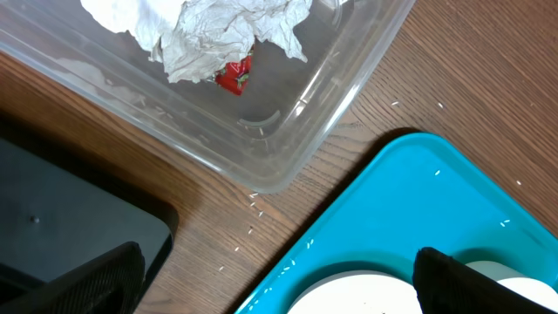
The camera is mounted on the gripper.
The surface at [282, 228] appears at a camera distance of 30.5 centimeters.
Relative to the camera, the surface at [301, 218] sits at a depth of 30.3 centimeters.
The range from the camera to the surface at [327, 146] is 28.5 centimeters.
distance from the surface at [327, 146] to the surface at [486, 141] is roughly 16.7 centimeters
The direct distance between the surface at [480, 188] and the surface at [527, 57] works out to 13.5 centimeters.
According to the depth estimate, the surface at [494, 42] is 26.6 centimeters from the camera.
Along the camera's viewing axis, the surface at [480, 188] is 29.4 centimeters out.
